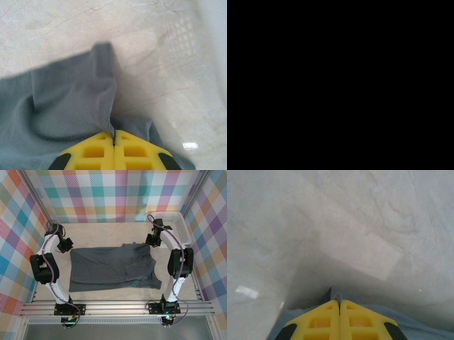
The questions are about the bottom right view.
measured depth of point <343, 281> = 19.4 centimeters
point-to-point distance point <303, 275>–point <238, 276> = 7.2 centimeters
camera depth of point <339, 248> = 18.0 centimeters
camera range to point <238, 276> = 15.6 centimeters
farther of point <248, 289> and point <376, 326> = point <248, 289>
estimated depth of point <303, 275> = 17.6 centimeters
